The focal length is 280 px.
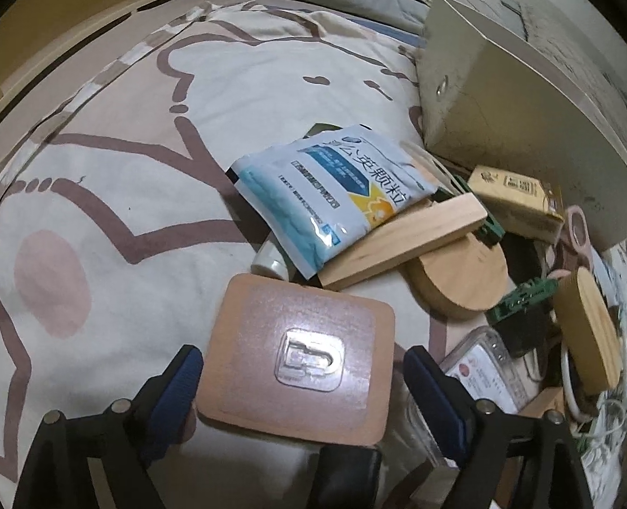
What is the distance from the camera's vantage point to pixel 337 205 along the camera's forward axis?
0.119 metres

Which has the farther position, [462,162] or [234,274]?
[462,162]

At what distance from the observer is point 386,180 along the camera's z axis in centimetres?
13.3

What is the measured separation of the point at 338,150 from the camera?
5.40 inches

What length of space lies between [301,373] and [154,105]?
202 millimetres

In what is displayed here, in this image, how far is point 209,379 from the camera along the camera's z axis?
9.2 cm

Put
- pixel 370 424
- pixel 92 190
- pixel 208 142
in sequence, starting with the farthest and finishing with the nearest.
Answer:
pixel 208 142 > pixel 92 190 > pixel 370 424

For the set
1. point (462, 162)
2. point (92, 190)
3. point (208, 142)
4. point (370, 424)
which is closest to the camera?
point (370, 424)

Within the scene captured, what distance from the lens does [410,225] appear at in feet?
0.423

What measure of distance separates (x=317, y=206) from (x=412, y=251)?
5.1cm

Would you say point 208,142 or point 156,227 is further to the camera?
point 208,142

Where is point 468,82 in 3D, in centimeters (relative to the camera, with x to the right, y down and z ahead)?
(10.7, -12.0, 14.0)

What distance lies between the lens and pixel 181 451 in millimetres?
80

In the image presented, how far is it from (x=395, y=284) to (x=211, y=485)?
129mm

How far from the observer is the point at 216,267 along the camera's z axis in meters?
0.122

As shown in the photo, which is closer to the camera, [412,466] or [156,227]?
[412,466]

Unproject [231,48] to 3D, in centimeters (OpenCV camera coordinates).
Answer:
(-8.3, -22.3, 22.5)

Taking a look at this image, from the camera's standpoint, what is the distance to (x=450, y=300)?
0.125 meters

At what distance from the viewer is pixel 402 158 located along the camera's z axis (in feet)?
0.505

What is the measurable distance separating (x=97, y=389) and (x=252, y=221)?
0.366 feet

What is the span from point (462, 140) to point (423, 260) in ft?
0.420

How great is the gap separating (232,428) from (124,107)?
0.220 metres

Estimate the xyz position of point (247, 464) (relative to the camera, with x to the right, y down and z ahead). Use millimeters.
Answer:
(-26, 84, 84)
